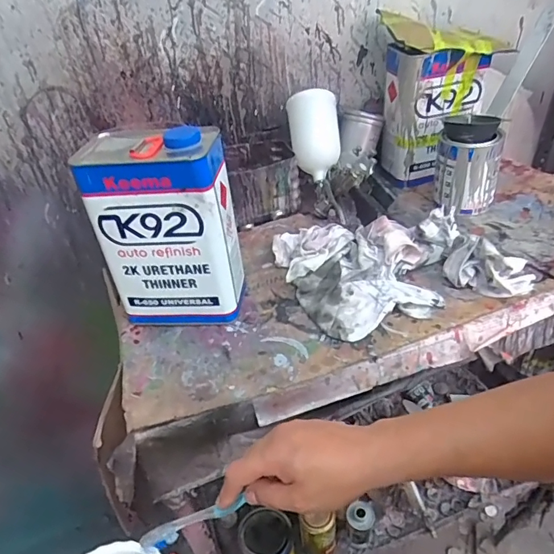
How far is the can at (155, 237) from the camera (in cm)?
61.3
